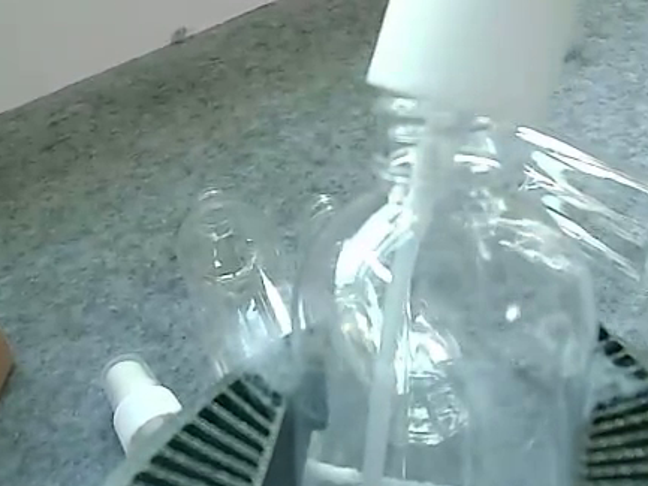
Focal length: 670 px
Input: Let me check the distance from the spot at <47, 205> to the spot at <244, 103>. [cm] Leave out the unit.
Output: 12.3
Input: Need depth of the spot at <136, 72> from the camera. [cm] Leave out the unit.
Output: 44.3
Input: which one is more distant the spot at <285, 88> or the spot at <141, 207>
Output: spot at <285, 88>
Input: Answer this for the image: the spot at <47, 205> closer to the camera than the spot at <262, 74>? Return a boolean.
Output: true
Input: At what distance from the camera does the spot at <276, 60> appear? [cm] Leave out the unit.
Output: 43.4
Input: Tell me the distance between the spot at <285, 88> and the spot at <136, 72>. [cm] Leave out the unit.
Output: 10.5
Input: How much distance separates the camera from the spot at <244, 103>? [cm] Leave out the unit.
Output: 40.1
